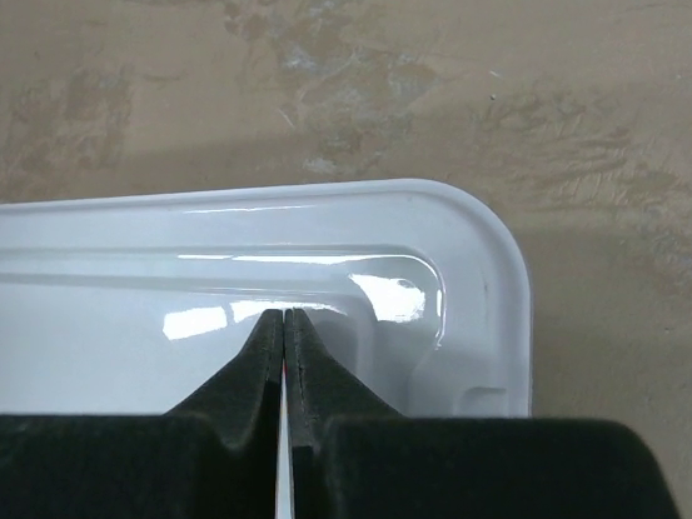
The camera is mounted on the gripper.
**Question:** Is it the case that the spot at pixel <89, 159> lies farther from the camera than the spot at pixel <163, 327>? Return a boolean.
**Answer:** True

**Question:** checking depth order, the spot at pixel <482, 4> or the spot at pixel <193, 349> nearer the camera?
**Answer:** The spot at pixel <193, 349>

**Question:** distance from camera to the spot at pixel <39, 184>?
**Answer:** 16.5 in

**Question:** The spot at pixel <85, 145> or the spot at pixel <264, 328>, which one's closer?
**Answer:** The spot at pixel <264, 328>

